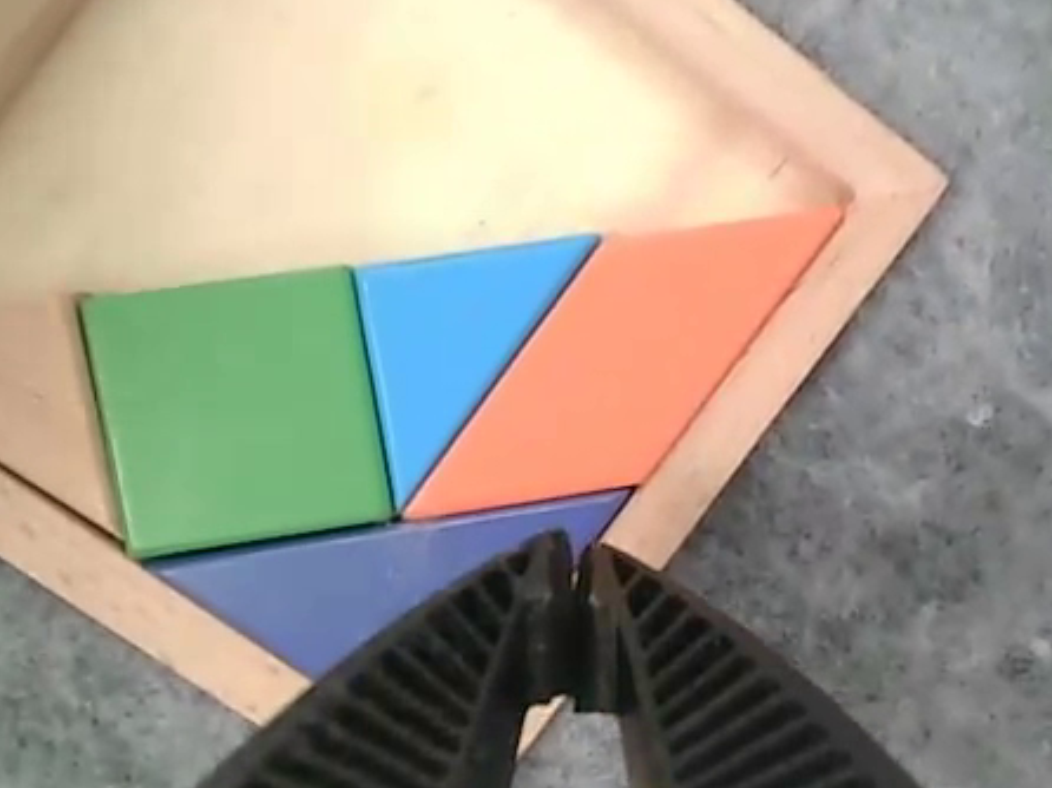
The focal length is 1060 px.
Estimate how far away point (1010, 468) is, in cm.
16.8
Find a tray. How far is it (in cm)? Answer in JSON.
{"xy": [376, 48], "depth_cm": 15.3}
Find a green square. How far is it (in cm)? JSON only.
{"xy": [234, 404], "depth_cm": 15.0}
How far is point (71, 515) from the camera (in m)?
0.15
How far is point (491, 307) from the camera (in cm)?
15.3
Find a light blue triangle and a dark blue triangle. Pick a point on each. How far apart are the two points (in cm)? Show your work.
Light blue triangle: pixel (456, 340), depth ≈ 15.3 cm
Dark blue triangle: pixel (376, 579), depth ≈ 15.4 cm
Difference across the image ≈ 3.6 cm
Depth difference = 15.4 − 15.3 = 0.1 cm
Straight-line distance = √(difference across the image² + depth difference²) = √(3.6² + 0.1²) = 3.6 cm
